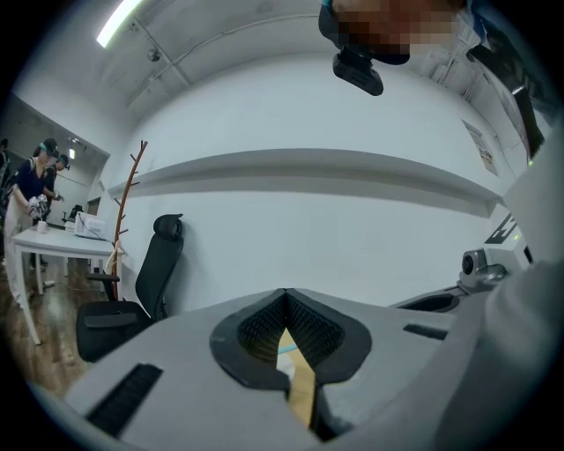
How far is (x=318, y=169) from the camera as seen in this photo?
2.385 feet

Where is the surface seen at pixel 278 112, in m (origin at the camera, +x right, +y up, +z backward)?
(-0.024, 0.688, -0.669)

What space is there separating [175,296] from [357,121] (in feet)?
5.32

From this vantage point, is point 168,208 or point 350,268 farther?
point 168,208

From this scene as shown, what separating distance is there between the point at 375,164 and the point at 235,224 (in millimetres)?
851

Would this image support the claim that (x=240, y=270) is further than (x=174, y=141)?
No

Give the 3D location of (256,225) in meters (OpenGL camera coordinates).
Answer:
(-0.144, -0.002, -0.727)

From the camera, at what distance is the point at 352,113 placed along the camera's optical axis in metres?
0.59

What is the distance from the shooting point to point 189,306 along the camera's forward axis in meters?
0.71

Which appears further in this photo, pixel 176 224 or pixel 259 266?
pixel 176 224

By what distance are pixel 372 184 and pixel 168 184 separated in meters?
1.58

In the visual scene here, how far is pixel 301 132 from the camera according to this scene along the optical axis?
0.61 meters

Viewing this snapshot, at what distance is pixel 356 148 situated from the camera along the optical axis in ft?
1.76

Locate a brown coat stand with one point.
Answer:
[122,203]

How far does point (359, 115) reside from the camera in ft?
1.89

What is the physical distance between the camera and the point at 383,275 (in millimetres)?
556

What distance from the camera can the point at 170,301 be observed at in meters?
0.74

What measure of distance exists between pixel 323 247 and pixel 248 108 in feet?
3.34
